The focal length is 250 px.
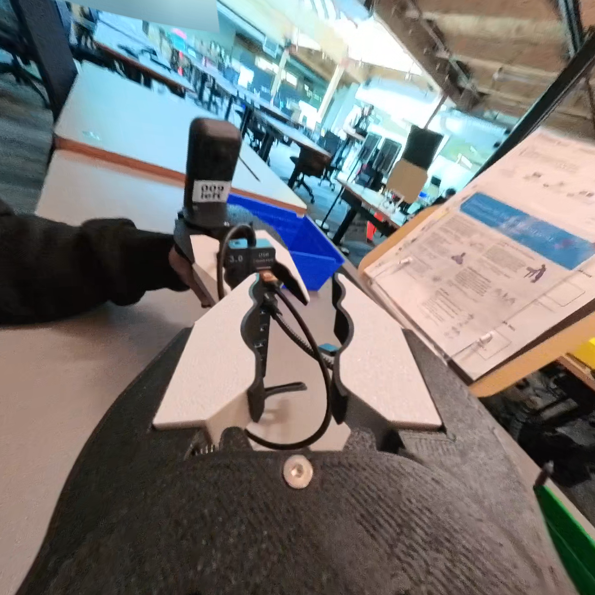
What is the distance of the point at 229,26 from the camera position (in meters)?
4.746

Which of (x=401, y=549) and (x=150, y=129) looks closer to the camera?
(x=401, y=549)

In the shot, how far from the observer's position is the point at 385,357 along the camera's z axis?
0.080m

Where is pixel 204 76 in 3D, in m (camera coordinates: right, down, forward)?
(-1.678, -3.984, 4.498)

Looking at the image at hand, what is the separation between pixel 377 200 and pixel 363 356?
8.362 ft

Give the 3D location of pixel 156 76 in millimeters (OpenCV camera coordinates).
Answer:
(-1238, -1944, 2195)

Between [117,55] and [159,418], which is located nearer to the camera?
[159,418]

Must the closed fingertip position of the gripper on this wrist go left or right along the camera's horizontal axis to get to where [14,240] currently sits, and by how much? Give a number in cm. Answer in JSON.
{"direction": "left", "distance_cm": 29.1}

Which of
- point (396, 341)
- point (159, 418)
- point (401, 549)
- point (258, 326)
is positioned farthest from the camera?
point (258, 326)

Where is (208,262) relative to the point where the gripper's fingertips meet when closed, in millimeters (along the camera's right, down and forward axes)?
(-75, -15, 58)

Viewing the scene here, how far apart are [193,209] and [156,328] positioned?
18.2cm

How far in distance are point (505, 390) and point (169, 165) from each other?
9.568 feet

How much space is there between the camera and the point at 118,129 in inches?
30.22

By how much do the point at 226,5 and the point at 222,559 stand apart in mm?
6870

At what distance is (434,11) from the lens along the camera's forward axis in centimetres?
409.2

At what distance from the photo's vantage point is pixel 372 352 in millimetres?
82

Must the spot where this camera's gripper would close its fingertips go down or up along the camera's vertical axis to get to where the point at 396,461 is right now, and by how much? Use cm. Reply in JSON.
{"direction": "down", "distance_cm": 4.8}

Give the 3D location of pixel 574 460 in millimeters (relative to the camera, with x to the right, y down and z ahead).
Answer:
(1564, 920, 1410)

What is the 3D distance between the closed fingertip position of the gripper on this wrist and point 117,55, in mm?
2989

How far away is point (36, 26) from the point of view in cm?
79.1

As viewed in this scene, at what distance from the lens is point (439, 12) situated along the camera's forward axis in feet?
13.263

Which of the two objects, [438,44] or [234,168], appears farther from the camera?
[438,44]

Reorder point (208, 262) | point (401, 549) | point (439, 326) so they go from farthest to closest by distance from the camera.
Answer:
point (439, 326)
point (208, 262)
point (401, 549)

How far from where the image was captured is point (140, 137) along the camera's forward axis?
79.7 cm

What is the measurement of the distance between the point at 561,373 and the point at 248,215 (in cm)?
174.2

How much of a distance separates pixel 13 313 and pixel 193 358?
1.049ft

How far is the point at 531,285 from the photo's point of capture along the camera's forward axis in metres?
0.396
